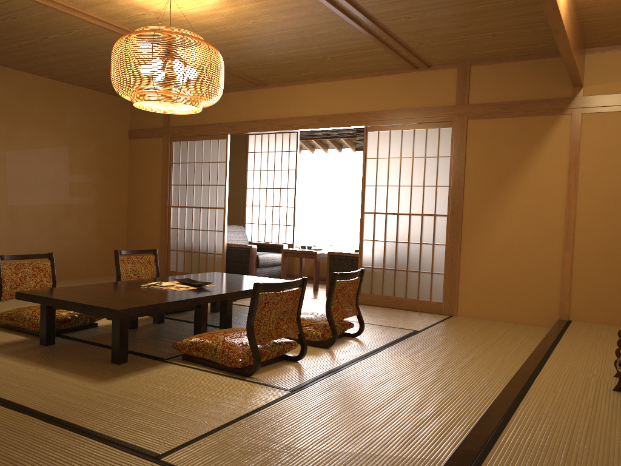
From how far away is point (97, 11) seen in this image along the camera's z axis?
4.31 meters

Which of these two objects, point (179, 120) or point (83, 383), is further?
point (179, 120)

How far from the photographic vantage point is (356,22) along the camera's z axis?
14.1 ft

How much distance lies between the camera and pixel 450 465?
1836 millimetres

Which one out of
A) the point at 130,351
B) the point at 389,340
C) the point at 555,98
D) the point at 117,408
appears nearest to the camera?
the point at 117,408

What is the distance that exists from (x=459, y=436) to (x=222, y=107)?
5473 millimetres

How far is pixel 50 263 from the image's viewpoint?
4.45 metres

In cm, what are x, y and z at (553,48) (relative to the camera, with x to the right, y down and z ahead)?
(214, -172, 474)

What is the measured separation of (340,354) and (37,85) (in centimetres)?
523

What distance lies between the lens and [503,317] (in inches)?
202

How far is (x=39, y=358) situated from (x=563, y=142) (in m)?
4.52

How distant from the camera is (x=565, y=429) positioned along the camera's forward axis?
7.27ft

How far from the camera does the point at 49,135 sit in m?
6.66

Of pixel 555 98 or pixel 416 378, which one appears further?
pixel 555 98

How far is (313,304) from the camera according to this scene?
571 cm

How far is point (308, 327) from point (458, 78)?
3018 mm

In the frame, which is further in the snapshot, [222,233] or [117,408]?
[222,233]

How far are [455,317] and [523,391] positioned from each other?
2606 millimetres

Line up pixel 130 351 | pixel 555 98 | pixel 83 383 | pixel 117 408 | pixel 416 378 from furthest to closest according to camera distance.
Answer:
pixel 555 98 → pixel 130 351 → pixel 416 378 → pixel 83 383 → pixel 117 408

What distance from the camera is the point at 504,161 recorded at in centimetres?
510

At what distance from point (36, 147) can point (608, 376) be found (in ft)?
21.0

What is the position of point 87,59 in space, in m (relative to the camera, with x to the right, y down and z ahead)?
(-2.36, -1.95, 5.69)

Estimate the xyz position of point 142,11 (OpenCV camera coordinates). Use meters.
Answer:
(-1.34, -1.84, 4.28)
